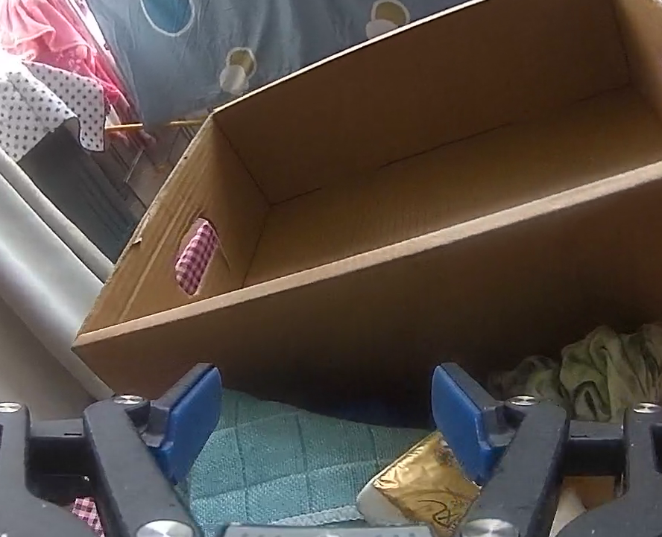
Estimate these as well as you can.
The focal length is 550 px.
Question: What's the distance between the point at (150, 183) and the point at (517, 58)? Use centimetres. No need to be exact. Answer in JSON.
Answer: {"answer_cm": 183}

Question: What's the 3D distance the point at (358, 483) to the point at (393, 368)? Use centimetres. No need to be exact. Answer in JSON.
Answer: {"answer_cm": 7}

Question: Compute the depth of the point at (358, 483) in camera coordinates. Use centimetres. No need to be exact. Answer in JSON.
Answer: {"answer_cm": 20}

